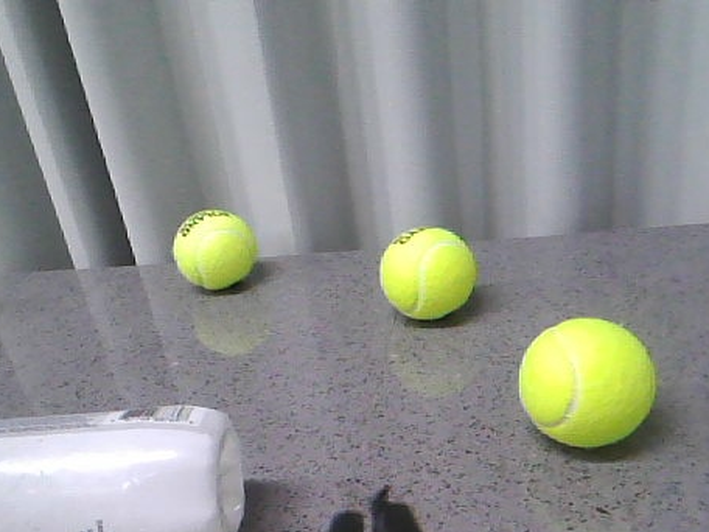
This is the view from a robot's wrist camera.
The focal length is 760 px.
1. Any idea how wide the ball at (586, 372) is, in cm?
6.4
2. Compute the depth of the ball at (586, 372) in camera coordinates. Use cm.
36.7
